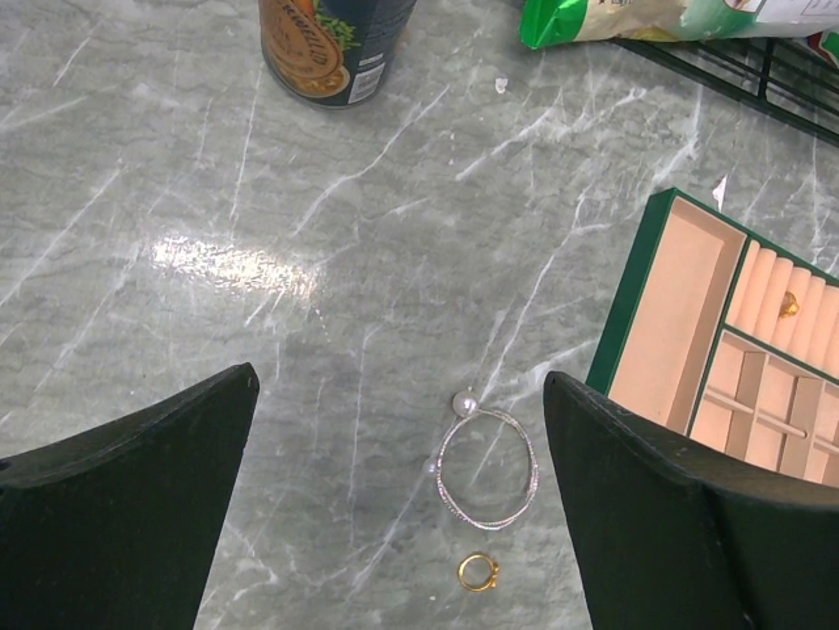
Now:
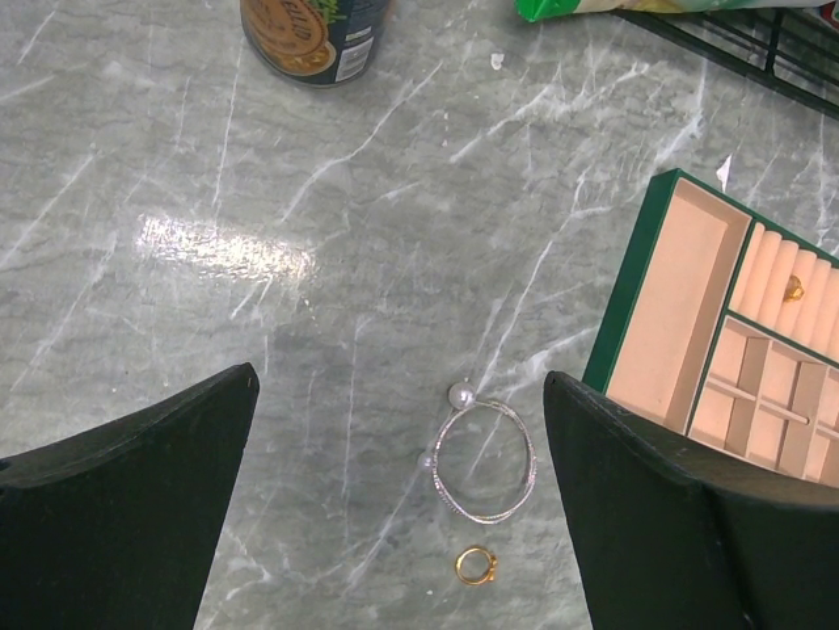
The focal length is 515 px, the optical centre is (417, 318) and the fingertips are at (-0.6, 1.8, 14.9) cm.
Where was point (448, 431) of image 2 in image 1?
[452, 438]
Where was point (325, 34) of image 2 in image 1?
[340, 60]
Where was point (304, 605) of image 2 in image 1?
[310, 608]
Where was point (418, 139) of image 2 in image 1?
[426, 158]
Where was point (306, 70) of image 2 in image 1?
[321, 92]
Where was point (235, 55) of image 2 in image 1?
[254, 78]
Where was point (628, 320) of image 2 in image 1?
[627, 333]
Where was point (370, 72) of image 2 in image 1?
[381, 95]
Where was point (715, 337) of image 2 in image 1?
[712, 351]
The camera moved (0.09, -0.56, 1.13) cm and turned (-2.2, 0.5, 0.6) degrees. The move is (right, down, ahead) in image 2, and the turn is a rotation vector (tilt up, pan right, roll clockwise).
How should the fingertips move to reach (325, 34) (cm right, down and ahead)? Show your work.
Same point in image 1: (340, 60)
Lens distortion: small
With the camera's turn undone = (340, 60) rotated by (2.2, -0.5, -0.6) degrees = (331, 35)
Parallax in x = 331 − 325 = 6 px, too small to triangulate
Estimated depth ≈ 22.0 cm
Right of the camera = (x − centre x) × depth ÷ focal length = (325 − 417) × 22.0 ÷ 515 = -3.9 cm
Down from the camera = (y − centre y) × depth ÷ focal length = (34 − 318) × 22.0 ÷ 515 = -12.1 cm
From the fingertips = (right, down, depth) − fingertips = (-3.9, -12.1, 22.0) − (-0.6, 1.8, 14.9) = (-3.3, -13.9, 7.1) cm
Would closing now pinch that exact spot? no
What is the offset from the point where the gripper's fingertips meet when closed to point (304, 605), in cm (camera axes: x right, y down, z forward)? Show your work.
Same point in image 1: (310, 608)
Lens distortion: small
With the camera's turn undone = (310, 608) rotated by (2.2, -0.5, -0.6) degrees = (310, 584)
Parallax in y = 584 − 605 = -21 px
Pixels from centre = 584 − 318 = 266 px
Depth = (focal length × move down − pixels from centre × move ahead) ÷ parallax = (515 × (-0.56) − 266 × 1.13) ÷ (-21) = (-288.4 − 300.58) ÷ (-21) = -588.98 ÷ (-21) = 28.0 cm
Right of the camera ≈ -6.2 cm
Down from the camera ≈ 15.8 cm
From the fingertips = (right, down, depth) − fingertips = (-6.2, 15.8, 28.0) − (-0.6, 1.8, 14.9) = (-5.6, 14.0, 13.1) cm
Would closing now pinch that exact spot? no
